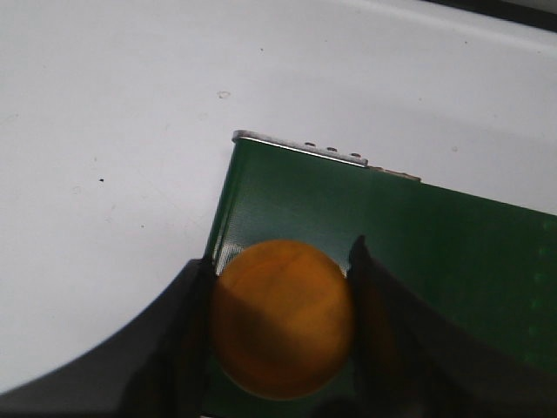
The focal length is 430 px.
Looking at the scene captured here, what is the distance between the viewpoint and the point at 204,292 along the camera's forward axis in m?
0.115

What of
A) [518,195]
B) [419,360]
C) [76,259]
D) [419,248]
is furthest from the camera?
[518,195]

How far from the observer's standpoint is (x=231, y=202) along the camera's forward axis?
9.71 inches

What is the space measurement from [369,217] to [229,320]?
15.2 centimetres

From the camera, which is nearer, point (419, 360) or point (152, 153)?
point (419, 360)

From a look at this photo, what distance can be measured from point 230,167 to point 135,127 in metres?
0.107

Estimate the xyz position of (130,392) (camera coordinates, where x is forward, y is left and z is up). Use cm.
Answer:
(6.2, 2.1, -2.9)

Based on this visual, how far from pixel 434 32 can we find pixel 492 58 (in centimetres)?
5.0

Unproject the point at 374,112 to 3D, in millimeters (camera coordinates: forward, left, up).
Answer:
(329, -73, 59)

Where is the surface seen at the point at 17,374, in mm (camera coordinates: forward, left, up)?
(287, 175, -123)

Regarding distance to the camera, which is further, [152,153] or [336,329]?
[152,153]

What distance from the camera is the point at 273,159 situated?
0.250 metres

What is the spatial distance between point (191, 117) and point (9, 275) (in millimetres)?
168

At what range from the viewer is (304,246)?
124 millimetres

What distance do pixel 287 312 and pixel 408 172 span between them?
0.237 meters

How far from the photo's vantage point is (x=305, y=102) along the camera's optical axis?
1.077ft

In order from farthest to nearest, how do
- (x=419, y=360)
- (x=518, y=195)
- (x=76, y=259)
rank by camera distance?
1. (x=518, y=195)
2. (x=76, y=259)
3. (x=419, y=360)

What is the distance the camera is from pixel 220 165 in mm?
316

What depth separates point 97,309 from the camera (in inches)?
11.65

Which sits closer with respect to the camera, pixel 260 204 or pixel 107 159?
pixel 260 204

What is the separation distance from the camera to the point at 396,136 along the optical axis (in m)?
0.327

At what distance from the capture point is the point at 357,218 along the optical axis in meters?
0.247

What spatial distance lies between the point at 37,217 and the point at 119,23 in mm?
158
